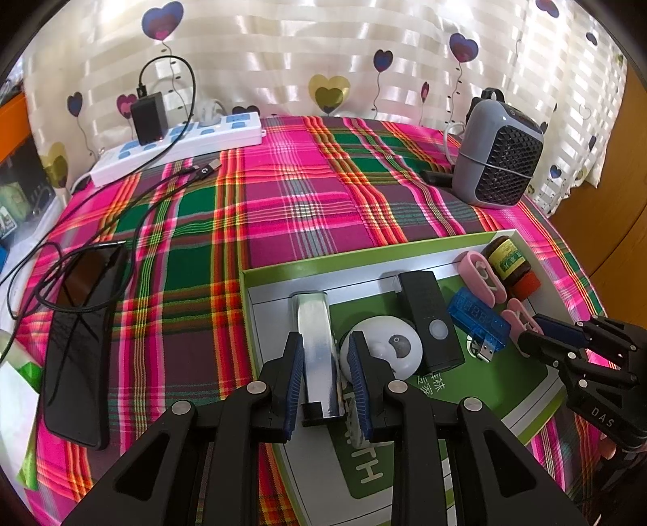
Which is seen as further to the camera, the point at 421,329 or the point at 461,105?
the point at 461,105

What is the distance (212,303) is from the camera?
5.86 inches

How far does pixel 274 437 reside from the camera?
64 mm

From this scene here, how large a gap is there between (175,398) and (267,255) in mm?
115

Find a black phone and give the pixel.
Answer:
(81, 344)

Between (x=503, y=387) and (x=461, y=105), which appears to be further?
(x=461, y=105)

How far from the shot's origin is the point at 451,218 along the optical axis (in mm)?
232

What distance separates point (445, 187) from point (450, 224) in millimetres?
70

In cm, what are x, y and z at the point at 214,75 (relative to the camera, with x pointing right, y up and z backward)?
(-16.0, 29.4, -25.3)

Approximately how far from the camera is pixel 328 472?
3.85 inches

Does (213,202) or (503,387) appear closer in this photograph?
(503,387)

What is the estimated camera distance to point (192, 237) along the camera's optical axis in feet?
0.587

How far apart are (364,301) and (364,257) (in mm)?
31

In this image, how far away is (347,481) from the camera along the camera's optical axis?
0.095 meters

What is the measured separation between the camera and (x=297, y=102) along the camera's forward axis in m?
0.337

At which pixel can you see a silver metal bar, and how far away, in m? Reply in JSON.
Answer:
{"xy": [318, 344], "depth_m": 0.130}

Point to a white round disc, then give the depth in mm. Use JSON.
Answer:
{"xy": [387, 347], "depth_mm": 120}

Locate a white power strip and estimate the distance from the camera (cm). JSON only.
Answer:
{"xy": [182, 141], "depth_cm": 24.0}

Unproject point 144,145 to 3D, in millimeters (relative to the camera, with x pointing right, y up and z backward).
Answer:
(-238, 172, -235)

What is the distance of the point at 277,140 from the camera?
0.293 meters

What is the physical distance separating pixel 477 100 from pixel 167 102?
42.7cm
